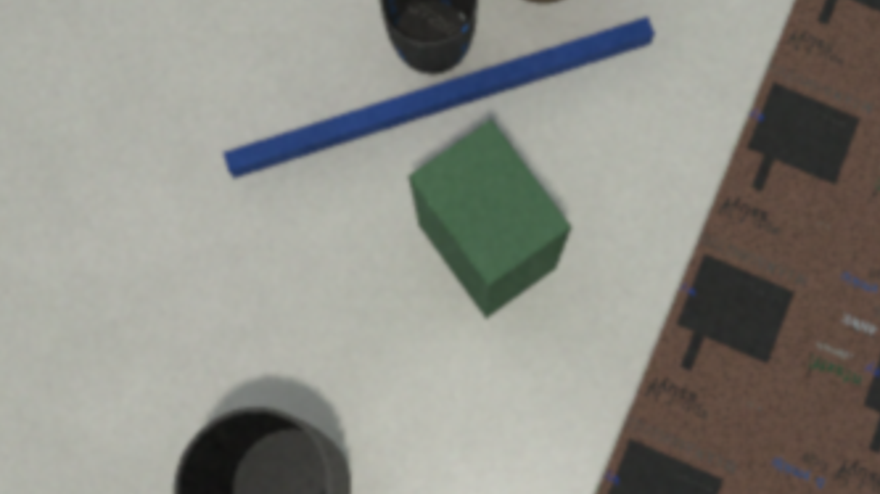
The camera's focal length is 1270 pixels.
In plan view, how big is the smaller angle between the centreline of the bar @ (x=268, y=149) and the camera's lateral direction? 19 degrees
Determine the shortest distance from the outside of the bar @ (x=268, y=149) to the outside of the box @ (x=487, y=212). 4.5 centimetres
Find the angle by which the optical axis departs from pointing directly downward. 11 degrees
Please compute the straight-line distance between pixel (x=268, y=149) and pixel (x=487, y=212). 16.7 centimetres
